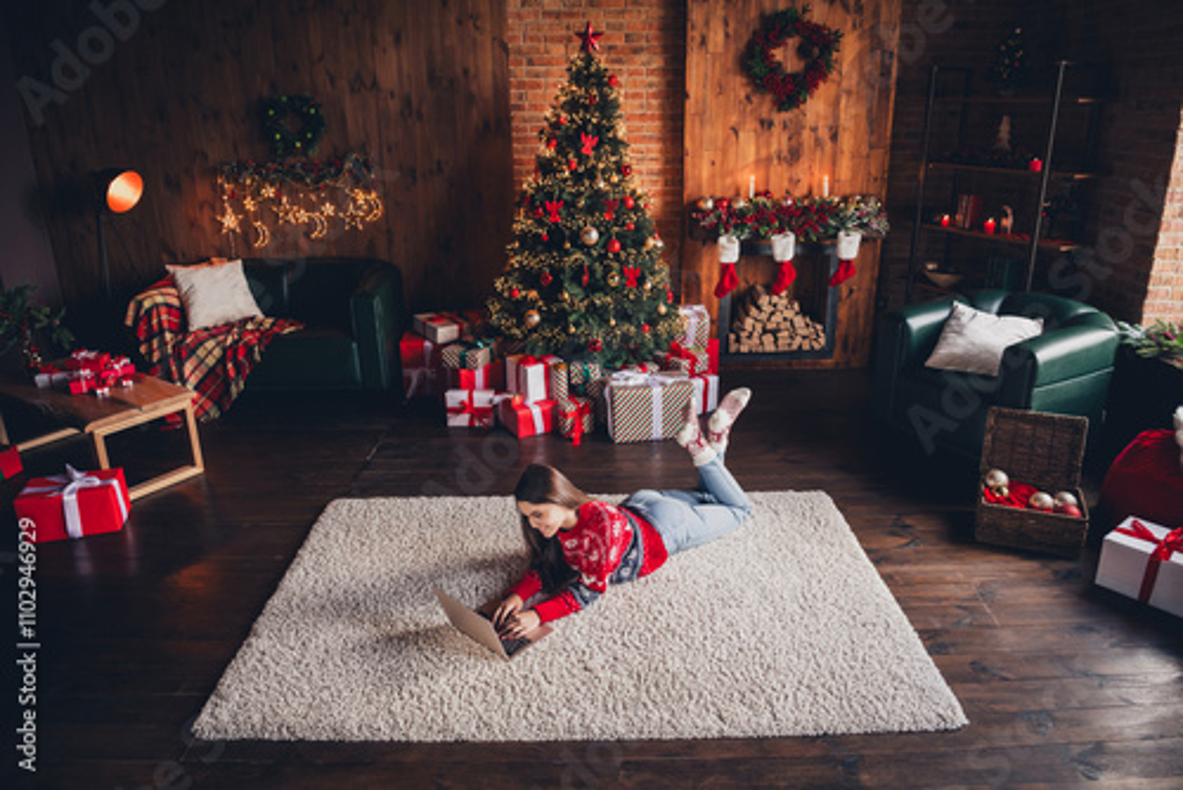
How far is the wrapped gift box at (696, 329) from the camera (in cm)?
518.4
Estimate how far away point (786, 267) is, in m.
5.230
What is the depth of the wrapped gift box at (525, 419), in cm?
467.2
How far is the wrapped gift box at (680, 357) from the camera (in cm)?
494.1
